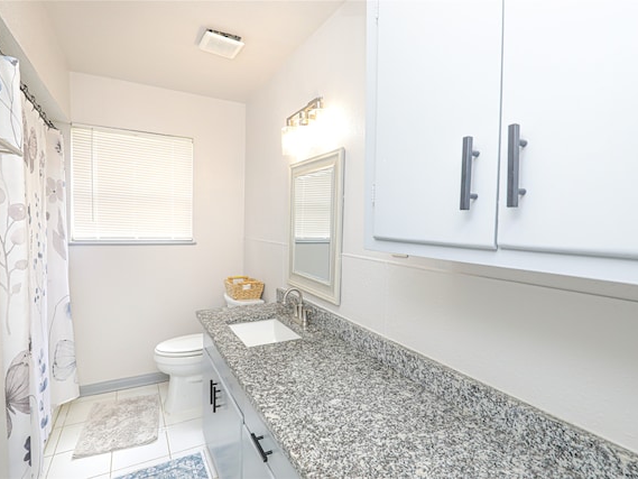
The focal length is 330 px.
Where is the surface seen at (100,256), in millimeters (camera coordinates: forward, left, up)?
(2560, 1699, -131)

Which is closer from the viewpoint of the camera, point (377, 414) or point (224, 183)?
point (377, 414)

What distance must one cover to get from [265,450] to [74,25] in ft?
7.70

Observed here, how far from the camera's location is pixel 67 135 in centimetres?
242

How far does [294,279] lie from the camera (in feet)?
6.84

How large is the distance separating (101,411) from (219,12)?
270cm

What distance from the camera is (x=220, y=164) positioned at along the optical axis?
2.94 metres

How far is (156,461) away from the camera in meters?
1.90

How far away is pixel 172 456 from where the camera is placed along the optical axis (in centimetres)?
195

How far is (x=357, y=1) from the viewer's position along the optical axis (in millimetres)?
1524

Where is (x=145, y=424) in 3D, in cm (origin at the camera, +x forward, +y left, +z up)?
(223, 117, -125)

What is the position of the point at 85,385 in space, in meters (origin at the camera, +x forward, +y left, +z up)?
(2.55, 1.81, -1.13)

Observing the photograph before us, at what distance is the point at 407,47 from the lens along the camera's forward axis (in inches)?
35.2

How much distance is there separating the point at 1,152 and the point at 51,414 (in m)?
1.65

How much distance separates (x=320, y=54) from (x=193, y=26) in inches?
28.1

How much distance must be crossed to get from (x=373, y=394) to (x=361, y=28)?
153cm

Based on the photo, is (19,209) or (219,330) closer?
(19,209)

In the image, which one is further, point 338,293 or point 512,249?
point 338,293

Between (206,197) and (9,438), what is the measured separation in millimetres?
1985

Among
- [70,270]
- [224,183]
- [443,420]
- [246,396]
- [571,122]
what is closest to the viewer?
[571,122]

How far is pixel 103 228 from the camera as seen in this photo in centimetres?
258

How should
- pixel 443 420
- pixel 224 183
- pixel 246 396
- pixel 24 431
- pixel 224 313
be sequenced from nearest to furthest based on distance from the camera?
1. pixel 443 420
2. pixel 246 396
3. pixel 24 431
4. pixel 224 313
5. pixel 224 183

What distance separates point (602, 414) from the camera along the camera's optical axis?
75cm
